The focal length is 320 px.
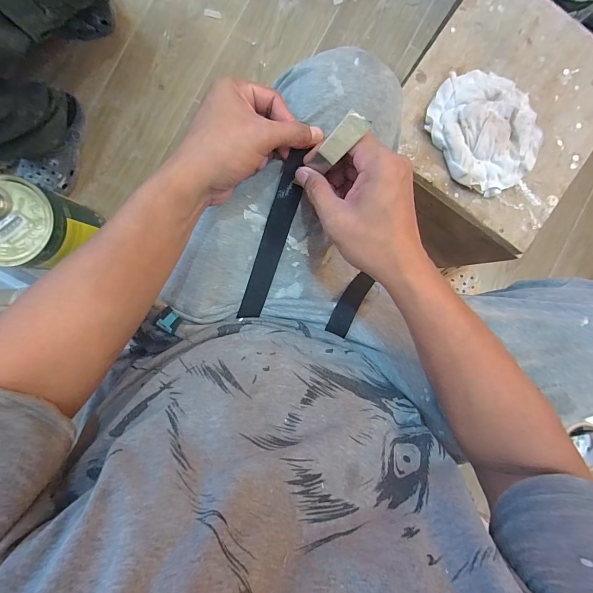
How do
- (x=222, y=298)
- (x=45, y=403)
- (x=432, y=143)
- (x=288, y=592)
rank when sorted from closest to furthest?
1. (x=288, y=592)
2. (x=45, y=403)
3. (x=222, y=298)
4. (x=432, y=143)

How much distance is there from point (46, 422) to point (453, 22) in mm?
706

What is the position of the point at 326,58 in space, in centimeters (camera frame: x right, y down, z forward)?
(2.8, -22.8, 29.5)

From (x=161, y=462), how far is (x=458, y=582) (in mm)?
199

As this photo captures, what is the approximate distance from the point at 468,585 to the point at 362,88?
0.378 m

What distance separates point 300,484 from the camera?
23.0 cm

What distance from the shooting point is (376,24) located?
2.586ft

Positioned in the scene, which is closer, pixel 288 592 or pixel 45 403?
pixel 288 592

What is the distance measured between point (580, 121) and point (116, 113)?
3.101ft

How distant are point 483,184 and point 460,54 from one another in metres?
0.206

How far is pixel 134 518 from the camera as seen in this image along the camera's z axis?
171 millimetres

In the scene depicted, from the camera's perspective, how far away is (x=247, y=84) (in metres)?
0.270

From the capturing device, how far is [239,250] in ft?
1.058

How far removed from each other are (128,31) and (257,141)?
2.680 feet

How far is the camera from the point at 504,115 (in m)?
0.468

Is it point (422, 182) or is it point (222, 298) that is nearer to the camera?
point (222, 298)

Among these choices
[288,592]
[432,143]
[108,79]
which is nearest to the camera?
[288,592]

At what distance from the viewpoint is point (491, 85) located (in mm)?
472

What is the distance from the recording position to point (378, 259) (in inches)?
10.30

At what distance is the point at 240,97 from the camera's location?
26.2 centimetres

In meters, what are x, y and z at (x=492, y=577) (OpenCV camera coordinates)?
(0.116, 0.166, 0.194)

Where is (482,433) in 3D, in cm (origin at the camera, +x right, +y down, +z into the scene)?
(16.7, 12.2, 28.9)

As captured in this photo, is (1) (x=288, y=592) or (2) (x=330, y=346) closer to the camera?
(1) (x=288, y=592)
